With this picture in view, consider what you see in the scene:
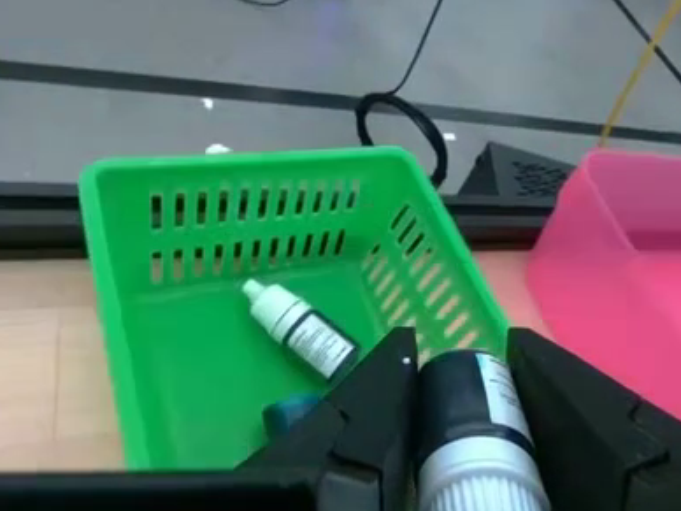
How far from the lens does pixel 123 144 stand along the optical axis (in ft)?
4.54

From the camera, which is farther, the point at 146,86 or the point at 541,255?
the point at 146,86

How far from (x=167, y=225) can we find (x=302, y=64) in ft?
5.52

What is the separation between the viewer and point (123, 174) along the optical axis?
17.8cm

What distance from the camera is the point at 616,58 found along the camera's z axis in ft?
8.08

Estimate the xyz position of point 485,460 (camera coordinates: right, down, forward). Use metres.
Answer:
(0.019, 0.026, 0.071)

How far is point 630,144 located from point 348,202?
7.151 feet

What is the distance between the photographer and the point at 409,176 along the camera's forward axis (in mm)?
210

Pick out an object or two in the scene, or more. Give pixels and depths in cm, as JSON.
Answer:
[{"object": "white bottle", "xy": [301, 329], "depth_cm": 20.4}, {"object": "green basket", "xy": [265, 273], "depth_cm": 23.0}, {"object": "white ribbed cap", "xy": [485, 503], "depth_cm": 6.7}]

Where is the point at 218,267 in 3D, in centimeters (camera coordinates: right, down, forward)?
(-4.4, 0.5, 21.8)

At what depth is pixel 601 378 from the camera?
0.258 feet

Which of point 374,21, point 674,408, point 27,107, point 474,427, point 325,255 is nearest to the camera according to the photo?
point 474,427

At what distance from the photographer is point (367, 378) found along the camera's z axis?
83 mm

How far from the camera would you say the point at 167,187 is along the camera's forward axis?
18.6 cm

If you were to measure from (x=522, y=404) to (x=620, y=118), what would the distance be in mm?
2401

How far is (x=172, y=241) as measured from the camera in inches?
7.91

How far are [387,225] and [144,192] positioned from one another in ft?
0.29

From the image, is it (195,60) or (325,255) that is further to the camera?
(195,60)
